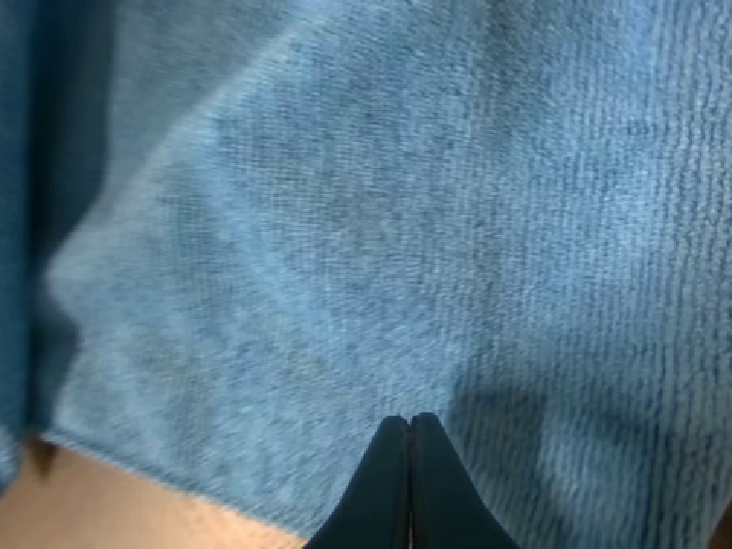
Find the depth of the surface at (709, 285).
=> I'd say 87 millimetres.
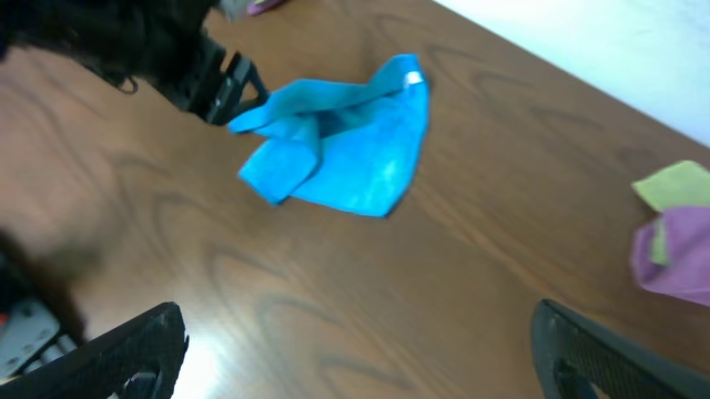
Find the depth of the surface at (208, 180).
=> I'd say 502 millimetres.
